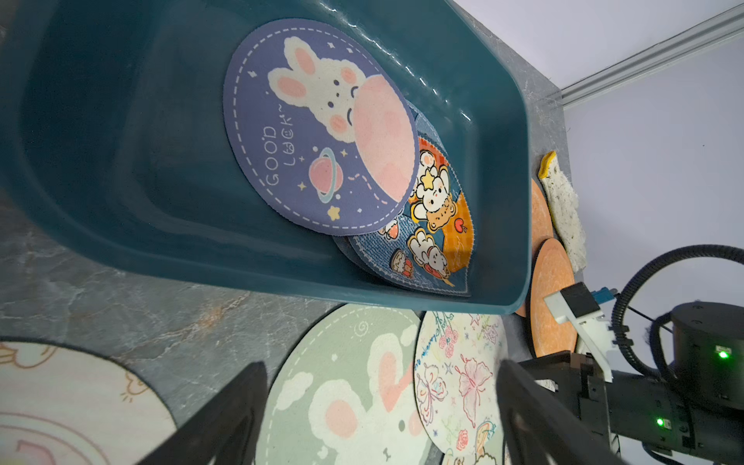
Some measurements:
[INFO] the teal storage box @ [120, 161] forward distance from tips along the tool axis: 87 mm.
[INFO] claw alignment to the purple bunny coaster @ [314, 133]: Left 48 mm and up 58 mm.
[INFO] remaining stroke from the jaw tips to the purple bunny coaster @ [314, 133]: 155 mm.
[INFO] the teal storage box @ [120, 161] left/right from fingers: Left 145 mm.
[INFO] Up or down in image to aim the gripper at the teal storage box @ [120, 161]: Up.
